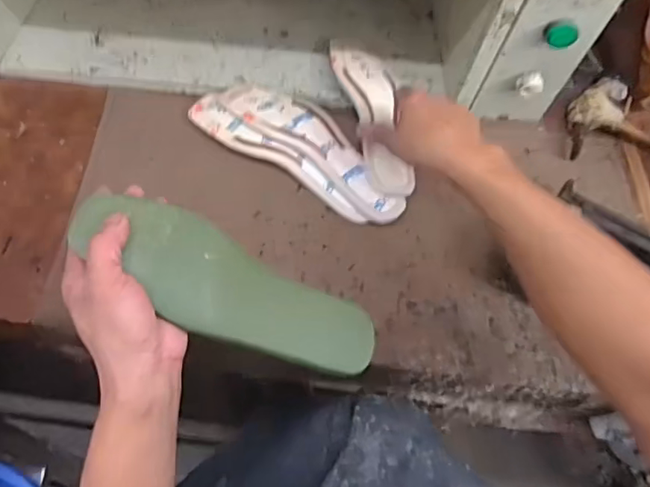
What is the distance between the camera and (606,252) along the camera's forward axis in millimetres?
404

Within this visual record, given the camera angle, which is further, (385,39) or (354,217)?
(385,39)

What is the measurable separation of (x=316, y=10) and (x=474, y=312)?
0.433 meters

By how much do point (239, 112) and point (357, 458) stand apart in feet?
1.202

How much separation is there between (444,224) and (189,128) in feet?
0.962

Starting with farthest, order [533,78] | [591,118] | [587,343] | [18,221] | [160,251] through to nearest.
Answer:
[591,118]
[533,78]
[18,221]
[587,343]
[160,251]

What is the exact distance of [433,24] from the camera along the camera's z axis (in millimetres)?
702

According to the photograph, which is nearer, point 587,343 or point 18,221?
point 587,343

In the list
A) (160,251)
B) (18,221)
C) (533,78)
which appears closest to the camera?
(160,251)

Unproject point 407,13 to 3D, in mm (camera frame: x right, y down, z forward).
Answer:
(111, -314, 708)

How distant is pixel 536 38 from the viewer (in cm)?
53.8

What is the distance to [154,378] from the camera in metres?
0.348

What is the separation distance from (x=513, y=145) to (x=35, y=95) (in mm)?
566

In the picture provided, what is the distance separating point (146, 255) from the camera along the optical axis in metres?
0.366

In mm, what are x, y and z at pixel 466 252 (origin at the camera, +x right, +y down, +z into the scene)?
(137, 4, 563)

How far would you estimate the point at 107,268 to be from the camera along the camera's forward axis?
0.336m

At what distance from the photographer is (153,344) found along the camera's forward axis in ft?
1.141

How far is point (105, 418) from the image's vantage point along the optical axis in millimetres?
343

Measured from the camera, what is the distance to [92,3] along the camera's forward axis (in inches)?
25.62

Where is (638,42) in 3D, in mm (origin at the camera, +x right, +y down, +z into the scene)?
(372, -246, 670)

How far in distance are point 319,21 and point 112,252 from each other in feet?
1.560

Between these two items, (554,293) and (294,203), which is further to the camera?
(294,203)

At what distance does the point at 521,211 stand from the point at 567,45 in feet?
0.723
